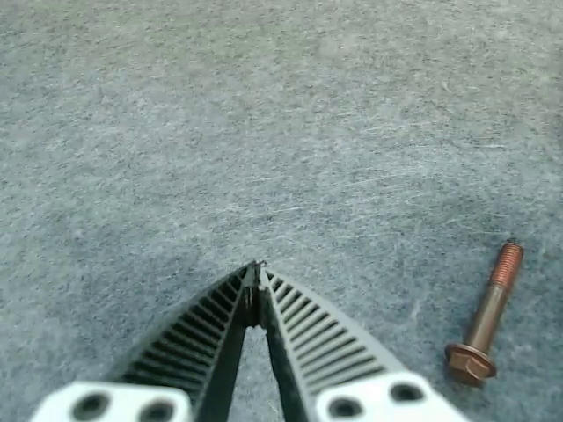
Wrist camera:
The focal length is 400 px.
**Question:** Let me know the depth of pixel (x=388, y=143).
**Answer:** 0.245 metres, roughly.

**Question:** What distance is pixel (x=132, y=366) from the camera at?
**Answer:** The depth is 0.084 metres.

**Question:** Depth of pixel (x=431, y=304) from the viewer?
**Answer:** Close to 0.189 metres.

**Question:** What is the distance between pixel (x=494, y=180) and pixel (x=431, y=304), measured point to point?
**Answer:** Looks like 0.085 metres.

